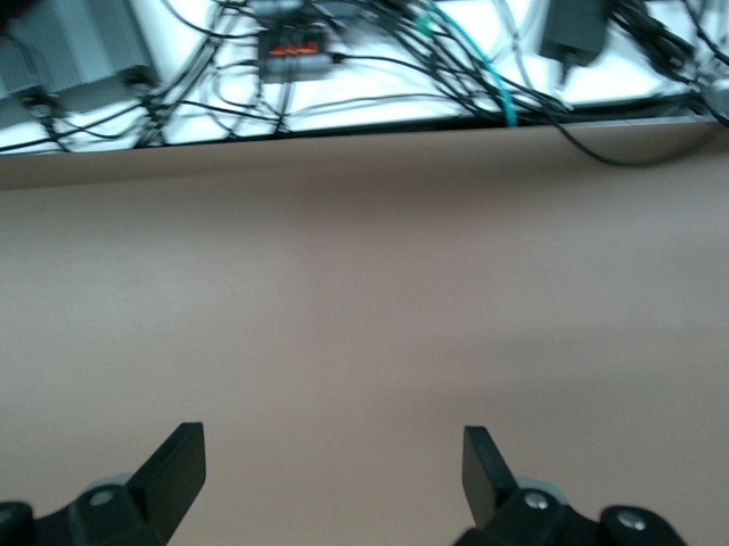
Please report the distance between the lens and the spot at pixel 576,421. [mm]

562

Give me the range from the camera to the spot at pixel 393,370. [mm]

554

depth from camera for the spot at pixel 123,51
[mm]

519

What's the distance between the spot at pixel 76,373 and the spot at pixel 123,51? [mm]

393

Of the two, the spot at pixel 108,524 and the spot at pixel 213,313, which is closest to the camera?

spot at pixel 108,524

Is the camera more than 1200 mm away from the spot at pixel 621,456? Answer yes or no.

No

